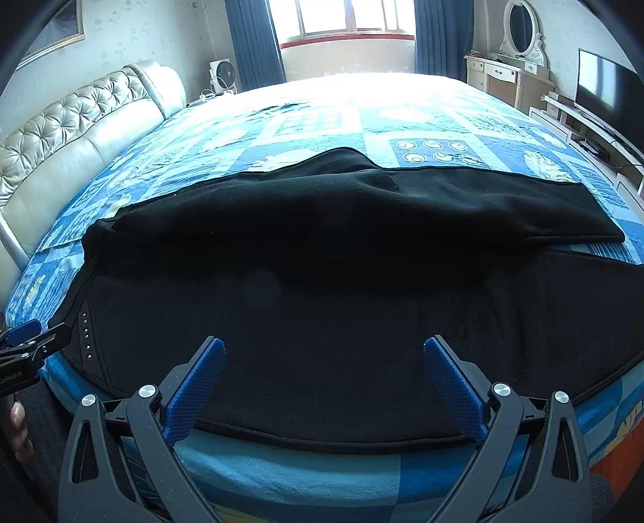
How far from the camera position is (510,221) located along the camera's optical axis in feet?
0.575

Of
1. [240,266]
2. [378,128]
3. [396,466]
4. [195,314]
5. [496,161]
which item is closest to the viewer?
[396,466]

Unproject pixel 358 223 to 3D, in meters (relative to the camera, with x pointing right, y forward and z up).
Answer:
(0.027, 0.195, 0.037)

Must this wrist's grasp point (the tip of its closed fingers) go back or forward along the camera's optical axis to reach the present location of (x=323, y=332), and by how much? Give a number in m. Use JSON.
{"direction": "forward", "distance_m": 0.028}

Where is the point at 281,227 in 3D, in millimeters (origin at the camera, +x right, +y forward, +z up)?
(-38, 210, 37)

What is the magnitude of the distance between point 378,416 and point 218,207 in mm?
217

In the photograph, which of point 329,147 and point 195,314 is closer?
point 195,314

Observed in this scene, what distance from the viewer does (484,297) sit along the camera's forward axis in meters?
0.154

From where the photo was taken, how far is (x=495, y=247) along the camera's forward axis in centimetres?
17.9

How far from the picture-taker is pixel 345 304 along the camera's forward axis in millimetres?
169

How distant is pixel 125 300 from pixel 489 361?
322 millimetres

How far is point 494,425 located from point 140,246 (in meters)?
0.338

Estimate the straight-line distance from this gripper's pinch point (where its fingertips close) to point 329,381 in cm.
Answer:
3.0

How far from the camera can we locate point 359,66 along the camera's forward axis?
7.173 ft

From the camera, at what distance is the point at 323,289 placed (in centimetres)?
18.0

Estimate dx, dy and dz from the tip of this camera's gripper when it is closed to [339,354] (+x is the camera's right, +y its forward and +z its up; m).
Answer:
(0.007, 0.017, -0.016)

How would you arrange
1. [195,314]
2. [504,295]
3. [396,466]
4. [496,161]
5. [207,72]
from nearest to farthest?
[396,466], [504,295], [195,314], [496,161], [207,72]

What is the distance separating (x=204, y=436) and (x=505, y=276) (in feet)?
0.828

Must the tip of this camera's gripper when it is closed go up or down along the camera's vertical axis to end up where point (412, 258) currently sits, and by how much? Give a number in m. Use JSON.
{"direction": "up", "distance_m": 0.045}

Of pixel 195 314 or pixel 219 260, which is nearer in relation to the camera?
pixel 195 314

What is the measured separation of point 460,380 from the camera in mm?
74

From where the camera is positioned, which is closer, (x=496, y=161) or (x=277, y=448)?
(x=277, y=448)

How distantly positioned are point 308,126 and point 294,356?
47.9cm

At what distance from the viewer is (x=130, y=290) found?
0.202m

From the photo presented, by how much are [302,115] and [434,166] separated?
41.9 cm

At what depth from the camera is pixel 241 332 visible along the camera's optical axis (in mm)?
163

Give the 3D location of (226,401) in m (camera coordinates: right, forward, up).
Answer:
(-0.063, 0.130, -0.083)
